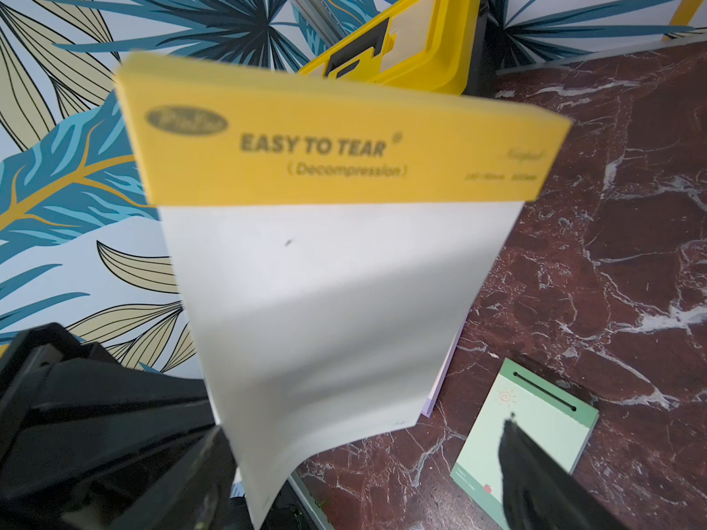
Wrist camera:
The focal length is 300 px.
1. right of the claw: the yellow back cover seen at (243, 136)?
No.
